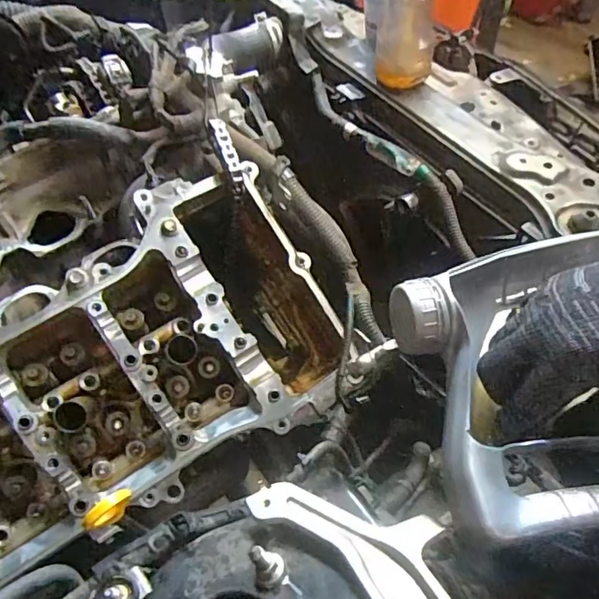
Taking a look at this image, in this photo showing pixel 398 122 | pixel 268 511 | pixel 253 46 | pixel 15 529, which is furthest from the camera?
pixel 253 46

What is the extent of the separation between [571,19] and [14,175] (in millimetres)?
2379

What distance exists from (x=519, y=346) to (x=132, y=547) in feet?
0.98

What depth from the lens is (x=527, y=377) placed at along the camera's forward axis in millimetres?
323

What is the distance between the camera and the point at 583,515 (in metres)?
0.29

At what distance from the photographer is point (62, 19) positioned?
2.362 feet

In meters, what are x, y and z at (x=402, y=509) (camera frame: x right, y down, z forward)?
(0.116, 0.239, 0.560)

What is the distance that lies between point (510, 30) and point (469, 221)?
1931 millimetres

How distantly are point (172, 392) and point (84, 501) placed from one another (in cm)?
13.1

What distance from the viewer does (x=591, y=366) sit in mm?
300

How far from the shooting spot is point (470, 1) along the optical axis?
1.72m

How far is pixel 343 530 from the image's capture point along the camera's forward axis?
0.32 metres

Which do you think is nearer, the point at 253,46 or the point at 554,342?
the point at 554,342

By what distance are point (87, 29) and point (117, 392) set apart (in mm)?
487

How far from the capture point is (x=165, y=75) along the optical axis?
1.812 feet

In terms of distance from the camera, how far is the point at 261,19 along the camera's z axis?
30.63 inches

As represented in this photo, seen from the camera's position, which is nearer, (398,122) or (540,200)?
(540,200)

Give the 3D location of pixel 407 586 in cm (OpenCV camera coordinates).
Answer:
(6.4, 17.0, 28.5)

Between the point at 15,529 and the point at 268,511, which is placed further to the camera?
the point at 15,529

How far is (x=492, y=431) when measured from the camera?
374 millimetres

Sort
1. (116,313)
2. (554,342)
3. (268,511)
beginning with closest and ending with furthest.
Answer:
(554,342), (268,511), (116,313)

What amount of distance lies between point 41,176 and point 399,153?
1.367 feet

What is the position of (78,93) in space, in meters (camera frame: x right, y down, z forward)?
(-0.254, -0.230, 0.642)
